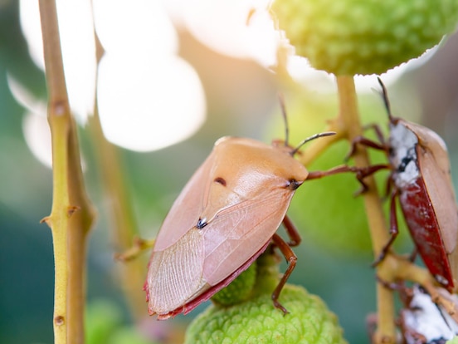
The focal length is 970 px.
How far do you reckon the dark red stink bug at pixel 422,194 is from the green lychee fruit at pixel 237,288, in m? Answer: About 0.027 meters.
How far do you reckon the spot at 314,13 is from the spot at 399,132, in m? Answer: About 0.036 meters.
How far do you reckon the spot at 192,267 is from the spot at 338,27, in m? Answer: About 0.034 meters.
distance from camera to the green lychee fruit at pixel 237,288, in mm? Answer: I'd say 122 millimeters.
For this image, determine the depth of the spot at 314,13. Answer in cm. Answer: Depth: 10.6 centimeters.
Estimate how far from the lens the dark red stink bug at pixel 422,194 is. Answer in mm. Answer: 125 millimeters from the camera.
